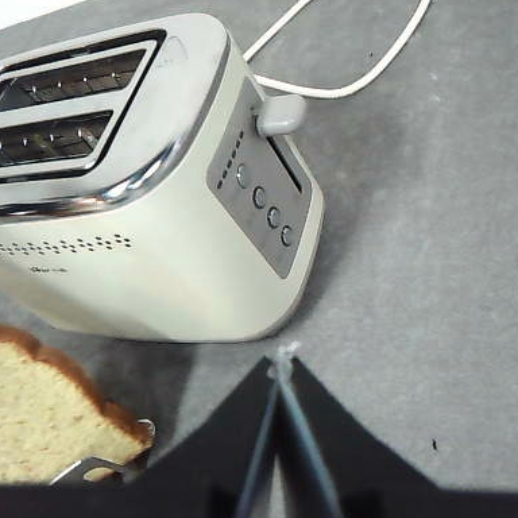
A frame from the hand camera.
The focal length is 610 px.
the toaster forward offset from the fingertips along the tool axis: 0.197 metres.
the toaster horizontal offset from tool tip: 0.089 metres left.
the bread lateral side relative to the gripper: Left.
the button depth along approach from the jaw tips: 0.261 metres.
